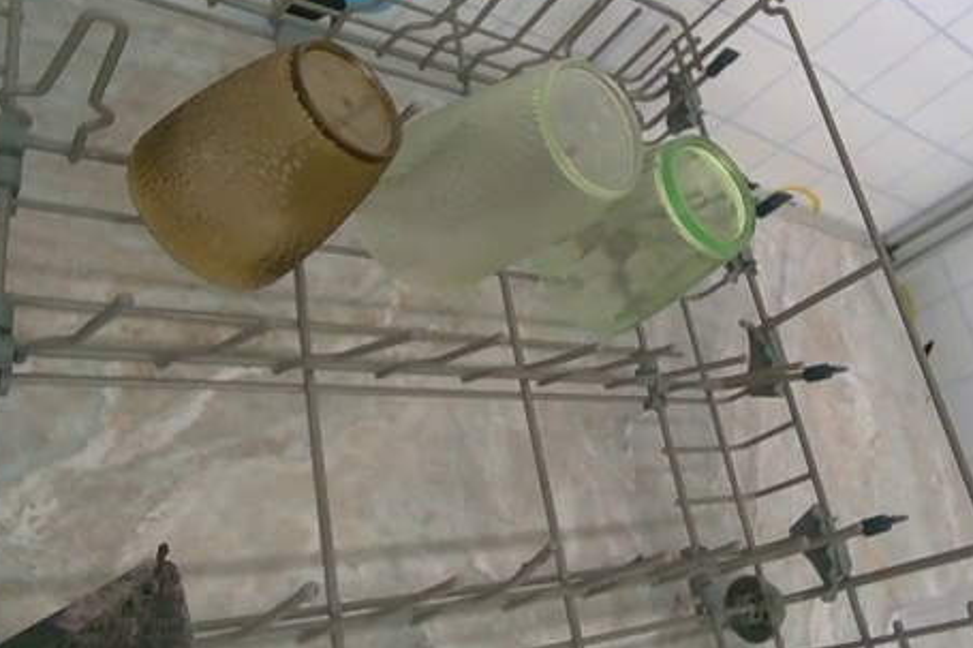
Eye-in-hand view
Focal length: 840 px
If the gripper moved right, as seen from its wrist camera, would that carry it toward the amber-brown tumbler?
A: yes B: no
B
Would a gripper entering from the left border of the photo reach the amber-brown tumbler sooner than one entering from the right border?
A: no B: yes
B
